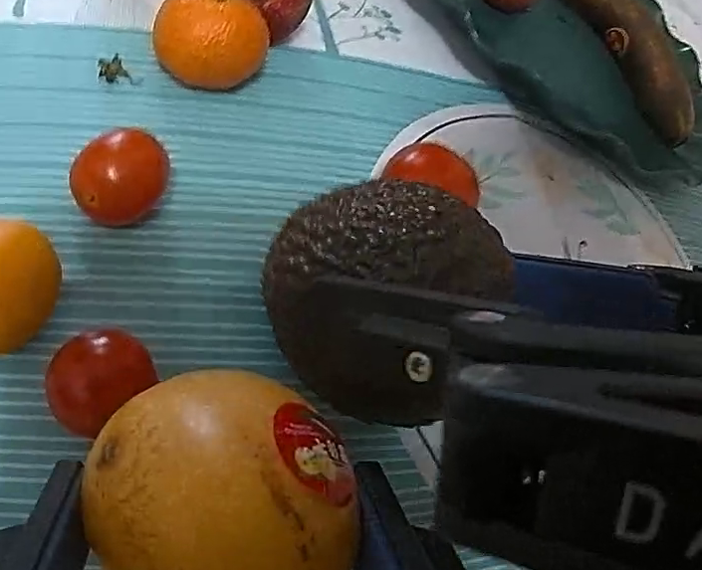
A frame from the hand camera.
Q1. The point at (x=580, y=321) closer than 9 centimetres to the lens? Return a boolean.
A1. false

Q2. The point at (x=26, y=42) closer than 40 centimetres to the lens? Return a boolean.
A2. true

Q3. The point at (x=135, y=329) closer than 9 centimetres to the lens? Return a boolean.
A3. false

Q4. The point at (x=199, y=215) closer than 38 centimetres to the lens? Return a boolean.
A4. true

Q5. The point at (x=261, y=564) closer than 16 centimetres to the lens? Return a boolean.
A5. true

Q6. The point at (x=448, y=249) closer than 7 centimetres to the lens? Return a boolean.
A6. false

